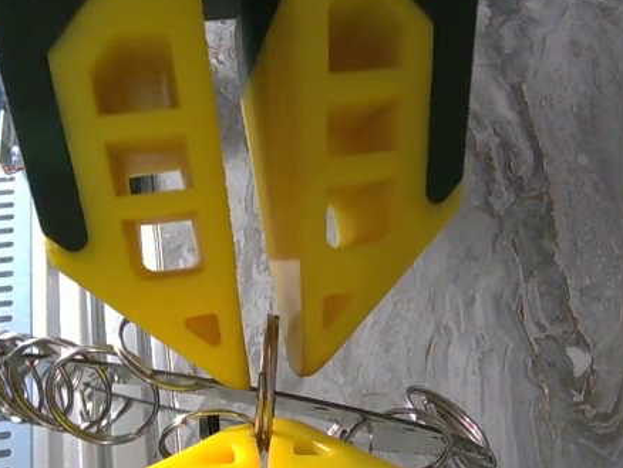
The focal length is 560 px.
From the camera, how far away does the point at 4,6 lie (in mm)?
65

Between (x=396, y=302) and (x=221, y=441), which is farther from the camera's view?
(x=396, y=302)

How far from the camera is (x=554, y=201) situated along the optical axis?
477 mm

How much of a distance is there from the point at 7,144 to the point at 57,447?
226 millimetres

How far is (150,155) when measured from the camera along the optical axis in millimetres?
78

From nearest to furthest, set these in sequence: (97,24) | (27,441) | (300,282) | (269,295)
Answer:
1. (97,24)
2. (300,282)
3. (27,441)
4. (269,295)

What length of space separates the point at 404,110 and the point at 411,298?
34.7 centimetres

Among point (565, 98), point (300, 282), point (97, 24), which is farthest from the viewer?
point (565, 98)

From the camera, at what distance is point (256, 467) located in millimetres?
75

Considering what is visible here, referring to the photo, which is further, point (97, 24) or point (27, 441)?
point (27, 441)

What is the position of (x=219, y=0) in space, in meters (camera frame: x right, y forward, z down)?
(-0.019, 0.114, -0.048)

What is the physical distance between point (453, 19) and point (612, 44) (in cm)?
57.8

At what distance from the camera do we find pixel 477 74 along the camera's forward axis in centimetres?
52.2

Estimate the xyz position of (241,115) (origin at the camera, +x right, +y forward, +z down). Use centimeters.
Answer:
(-5.9, 45.8, -9.8)

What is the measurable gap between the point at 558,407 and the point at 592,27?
380 millimetres

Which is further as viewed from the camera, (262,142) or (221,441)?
(262,142)

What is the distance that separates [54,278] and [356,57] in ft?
1.155

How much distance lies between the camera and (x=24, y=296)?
0.368 meters

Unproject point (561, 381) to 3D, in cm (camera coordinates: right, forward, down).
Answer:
(17.7, 41.2, 10.6)

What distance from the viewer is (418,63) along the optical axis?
81mm

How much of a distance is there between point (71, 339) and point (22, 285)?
0.178ft

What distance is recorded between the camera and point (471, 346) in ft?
1.347

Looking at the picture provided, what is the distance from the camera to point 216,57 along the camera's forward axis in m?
0.480
